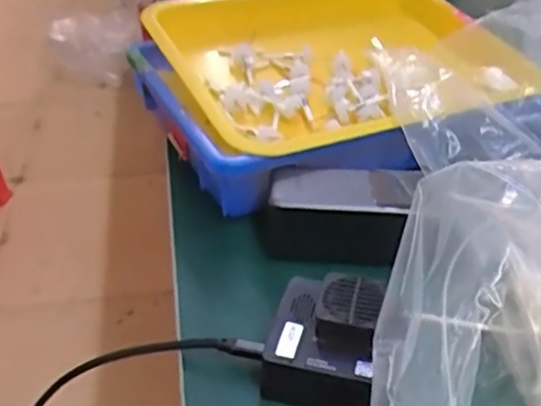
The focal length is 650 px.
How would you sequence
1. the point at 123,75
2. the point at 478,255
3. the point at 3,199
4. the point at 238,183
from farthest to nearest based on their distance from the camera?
the point at 123,75 > the point at 3,199 > the point at 238,183 > the point at 478,255

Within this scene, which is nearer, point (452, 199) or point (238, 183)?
point (452, 199)

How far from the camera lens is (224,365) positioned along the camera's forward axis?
15.56 inches

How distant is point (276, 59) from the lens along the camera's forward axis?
2.045 feet

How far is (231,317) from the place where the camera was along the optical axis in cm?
46.2

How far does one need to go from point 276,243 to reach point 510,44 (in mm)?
286

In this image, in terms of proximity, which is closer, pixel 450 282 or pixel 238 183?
pixel 450 282

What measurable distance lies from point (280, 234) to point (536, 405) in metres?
0.215

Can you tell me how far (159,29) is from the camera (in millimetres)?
635

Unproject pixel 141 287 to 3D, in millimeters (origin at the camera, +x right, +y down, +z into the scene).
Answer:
(-271, 178, 1393)

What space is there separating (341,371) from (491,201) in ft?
0.401

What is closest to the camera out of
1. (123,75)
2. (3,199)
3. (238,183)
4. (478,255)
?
(478,255)

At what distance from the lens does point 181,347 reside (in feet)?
1.319

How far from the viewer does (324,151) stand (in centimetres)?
49.4

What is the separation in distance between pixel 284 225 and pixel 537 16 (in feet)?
0.958

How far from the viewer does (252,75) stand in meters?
0.603

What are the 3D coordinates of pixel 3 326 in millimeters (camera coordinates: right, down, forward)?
(-564, 260, 1410)

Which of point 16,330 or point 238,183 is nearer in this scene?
point 238,183

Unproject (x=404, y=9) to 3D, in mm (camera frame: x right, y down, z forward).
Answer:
(156, -226, 739)

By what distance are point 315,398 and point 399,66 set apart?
0.313m

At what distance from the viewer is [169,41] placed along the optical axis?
64.8 cm

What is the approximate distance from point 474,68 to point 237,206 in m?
0.260

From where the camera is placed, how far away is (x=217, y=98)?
1.842 ft
